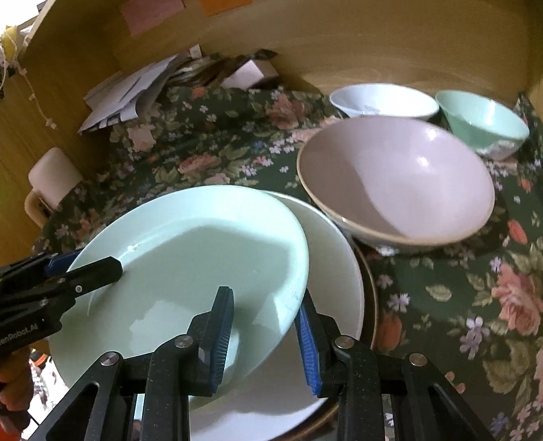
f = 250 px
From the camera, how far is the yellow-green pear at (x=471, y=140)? not in frame
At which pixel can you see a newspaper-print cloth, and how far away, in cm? not in frame
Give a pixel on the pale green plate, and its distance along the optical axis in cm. (x=195, y=266), 15.1 cm
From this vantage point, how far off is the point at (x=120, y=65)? ~40.9 cm
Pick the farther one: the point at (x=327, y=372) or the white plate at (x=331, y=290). the white plate at (x=331, y=290)
